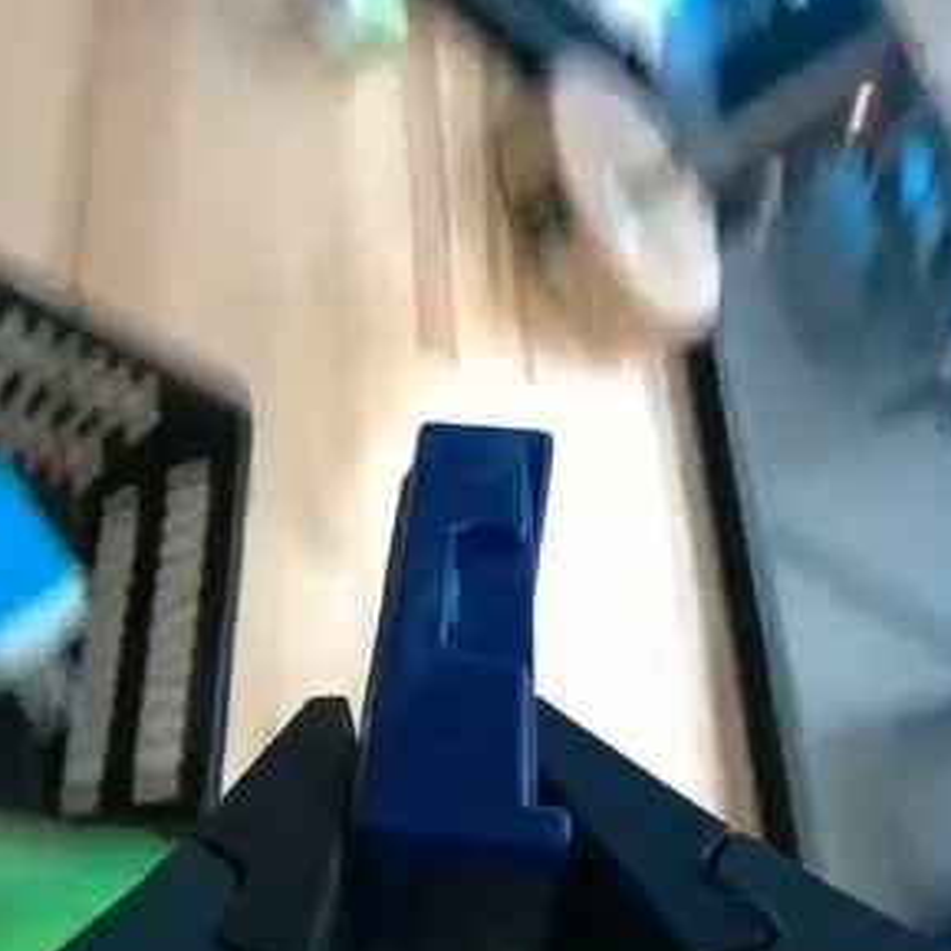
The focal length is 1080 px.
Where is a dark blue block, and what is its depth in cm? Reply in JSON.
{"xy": [452, 771], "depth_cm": 8.2}
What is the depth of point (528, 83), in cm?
53.4
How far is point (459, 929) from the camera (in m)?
0.082
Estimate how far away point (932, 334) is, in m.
3.408
